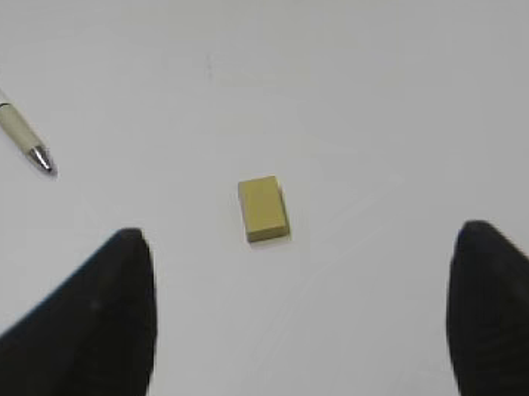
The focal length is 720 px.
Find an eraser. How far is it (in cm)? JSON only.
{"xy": [265, 207], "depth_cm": 37.7}
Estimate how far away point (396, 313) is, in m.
0.35
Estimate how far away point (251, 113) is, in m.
0.43
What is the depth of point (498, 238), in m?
0.11
